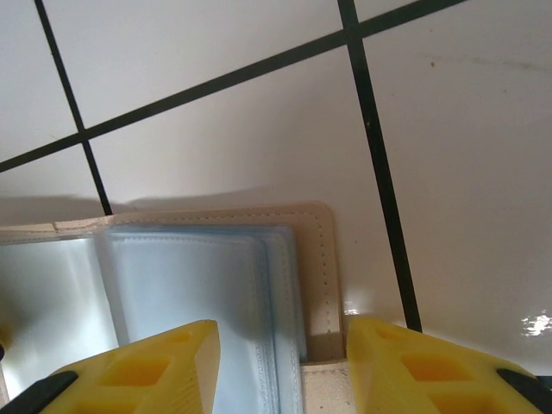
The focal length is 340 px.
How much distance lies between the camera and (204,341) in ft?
0.26

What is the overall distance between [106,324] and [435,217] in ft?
0.41

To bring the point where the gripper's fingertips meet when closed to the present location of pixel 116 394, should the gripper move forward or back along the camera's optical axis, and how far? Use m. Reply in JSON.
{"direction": "back", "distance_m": 0.035}

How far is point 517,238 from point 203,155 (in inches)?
3.55

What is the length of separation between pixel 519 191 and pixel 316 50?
6.2 cm

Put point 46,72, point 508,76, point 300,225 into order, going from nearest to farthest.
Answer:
point 508,76 < point 300,225 < point 46,72

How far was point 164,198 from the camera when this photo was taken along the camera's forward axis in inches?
4.63

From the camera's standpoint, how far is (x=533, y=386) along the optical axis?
2.26 inches

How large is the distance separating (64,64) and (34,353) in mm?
127

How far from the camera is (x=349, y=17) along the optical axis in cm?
8.6

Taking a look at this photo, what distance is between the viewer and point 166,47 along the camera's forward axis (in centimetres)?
10.5

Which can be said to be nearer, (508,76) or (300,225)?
(508,76)

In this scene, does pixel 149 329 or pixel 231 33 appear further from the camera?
pixel 149 329

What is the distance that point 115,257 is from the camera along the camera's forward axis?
0.404 feet

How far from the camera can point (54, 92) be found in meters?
0.12

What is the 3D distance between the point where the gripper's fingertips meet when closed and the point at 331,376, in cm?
2.9

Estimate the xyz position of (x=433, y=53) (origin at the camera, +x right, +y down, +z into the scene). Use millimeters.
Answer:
(38, -38, 81)

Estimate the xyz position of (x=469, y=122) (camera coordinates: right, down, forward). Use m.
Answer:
(0.047, -0.021, 0.082)

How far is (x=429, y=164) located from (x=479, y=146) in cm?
1.2

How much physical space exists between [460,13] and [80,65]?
4.61 inches

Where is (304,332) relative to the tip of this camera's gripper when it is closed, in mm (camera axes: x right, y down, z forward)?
(7, 4, 14)

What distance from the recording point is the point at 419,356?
2.73 inches

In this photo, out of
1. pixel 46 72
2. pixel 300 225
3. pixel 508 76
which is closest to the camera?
pixel 508 76

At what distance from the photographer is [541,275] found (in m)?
0.08

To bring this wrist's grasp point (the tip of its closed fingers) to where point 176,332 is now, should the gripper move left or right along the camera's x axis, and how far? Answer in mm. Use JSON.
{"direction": "left", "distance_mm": 26}

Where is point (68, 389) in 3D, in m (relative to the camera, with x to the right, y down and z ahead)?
(-0.036, 0.031, 0.059)
